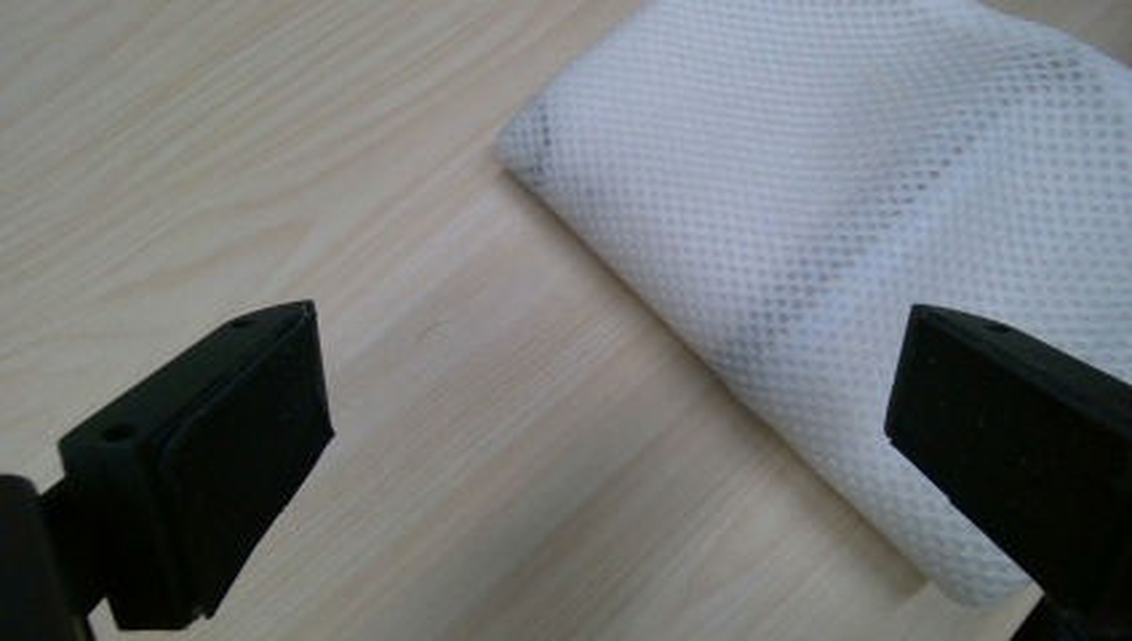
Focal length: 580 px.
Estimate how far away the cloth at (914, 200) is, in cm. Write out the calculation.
Physical size ≈ 15.4 cm
Endpoints: (735, 390), (1069, 38)
Apparent size = √((1069 − 735)² + (390 − 38)²) = 485 px
Distance from the camera = focal length × physical size / apparent size = 580 × 15.4 / 485 = 18.4 cm
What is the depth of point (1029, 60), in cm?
18.0
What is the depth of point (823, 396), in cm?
16.2
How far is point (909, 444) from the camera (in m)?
0.09
